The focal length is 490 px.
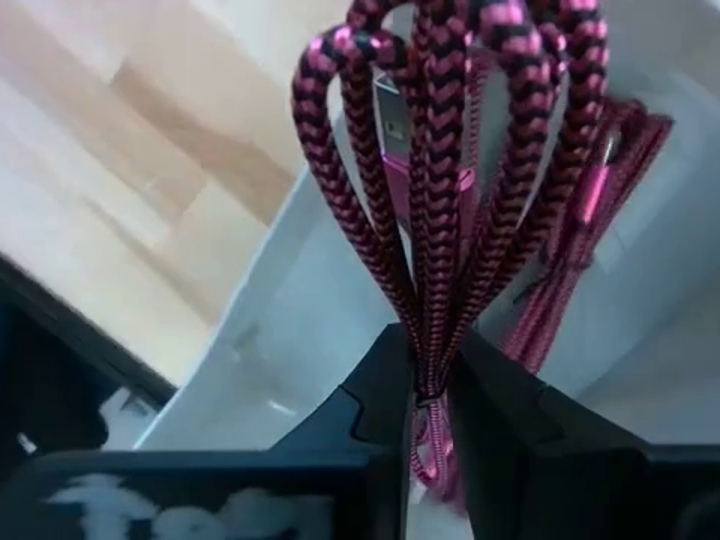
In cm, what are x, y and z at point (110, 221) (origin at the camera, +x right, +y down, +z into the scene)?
(-10.4, -2.0, 21.0)

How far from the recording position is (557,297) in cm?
16.5

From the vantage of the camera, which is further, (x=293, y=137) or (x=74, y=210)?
(x=74, y=210)

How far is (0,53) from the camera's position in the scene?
0.19 meters

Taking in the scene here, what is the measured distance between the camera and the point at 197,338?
0.747ft

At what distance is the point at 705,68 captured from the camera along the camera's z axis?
5.41 inches

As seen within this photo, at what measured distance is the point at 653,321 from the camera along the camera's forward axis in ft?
0.58

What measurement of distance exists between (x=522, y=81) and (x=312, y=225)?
0.14 meters

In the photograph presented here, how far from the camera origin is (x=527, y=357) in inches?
6.77

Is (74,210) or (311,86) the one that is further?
(74,210)

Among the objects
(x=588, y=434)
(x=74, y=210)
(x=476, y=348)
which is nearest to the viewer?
(x=588, y=434)

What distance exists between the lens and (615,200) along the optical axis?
15.6 centimetres

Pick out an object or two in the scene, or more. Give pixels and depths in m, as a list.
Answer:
- white bin (693, 285): 0.167 m

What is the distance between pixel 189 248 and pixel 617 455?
7.56 inches

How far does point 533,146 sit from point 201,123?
0.486 ft

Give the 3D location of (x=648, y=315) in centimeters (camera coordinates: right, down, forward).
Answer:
(10.8, 1.7, 17.5)

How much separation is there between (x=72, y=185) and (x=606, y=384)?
0.23 m

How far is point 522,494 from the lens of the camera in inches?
2.36
